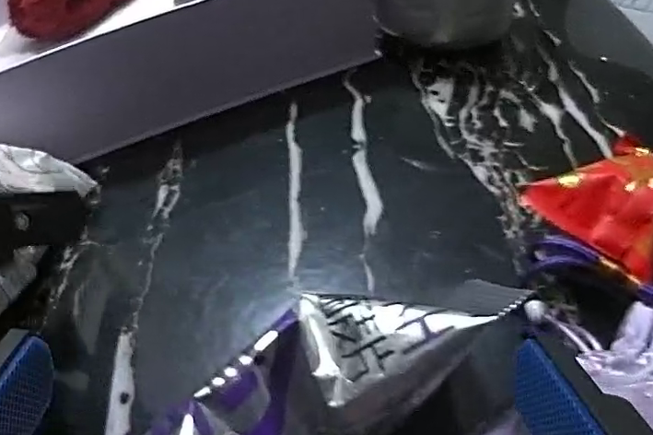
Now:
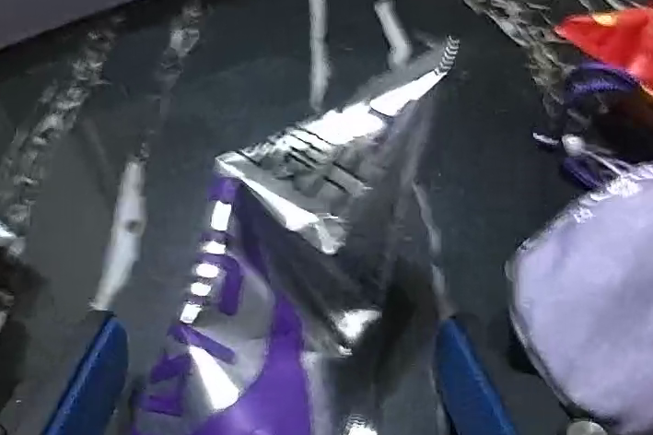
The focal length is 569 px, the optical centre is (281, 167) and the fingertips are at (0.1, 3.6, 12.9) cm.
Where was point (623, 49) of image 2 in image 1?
[586, 212]
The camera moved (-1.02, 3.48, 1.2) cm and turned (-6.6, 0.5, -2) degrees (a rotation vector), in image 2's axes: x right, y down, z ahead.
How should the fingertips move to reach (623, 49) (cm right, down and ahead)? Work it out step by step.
In image 1: (586, 212)
Lens distortion: too large to triangulate
Depth ≈ 14.8 cm
Right of the camera ≈ 10.4 cm
Down from the camera ≈ -3.6 cm
Offset = (right, down, depth) − fingertips = (10.4, -3.6, 14.8) − (0.1, 3.6, 12.9) = (10.3, -7.2, 1.9) cm
Would closing now pinch that exact spot? no
